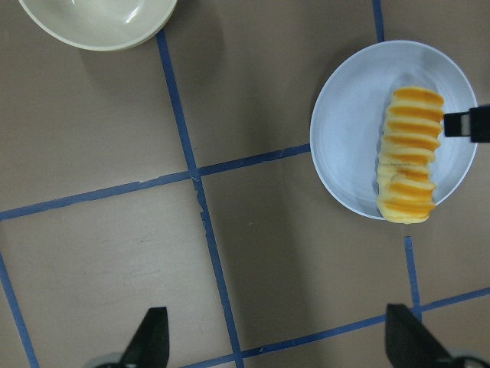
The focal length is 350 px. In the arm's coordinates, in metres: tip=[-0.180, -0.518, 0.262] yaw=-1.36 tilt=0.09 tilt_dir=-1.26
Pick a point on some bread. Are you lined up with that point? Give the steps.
Bread: pixel (412, 126)
Going straight down, the gripper lands at: (238, 210)
Error right in the image ≈ 0.187 m
Error up in the image ≈ 0.094 m
Image right, in the arm's axes = (cos(yaw), sin(yaw)) = (cos(-1.36), sin(-1.36)) = (0.209, -0.978)
Image up, in the arm's axes = (-sin(yaw), cos(yaw)) = (0.978, 0.209)
Move = error right * image right + error up * image up = 0.187 * (0.209, -0.978) + 0.094 * (0.978, 0.209) = (0.131, -0.163) m
New position = tip + move = (-0.180, -0.518) + (0.131, -0.163) = (-0.049, -0.681) m
Distance to move = sqrt(0.131^2 + (-0.163)^2) = 0.209 m
Lined up (within 0.02 m)? 0.209 >= 0.02, so no
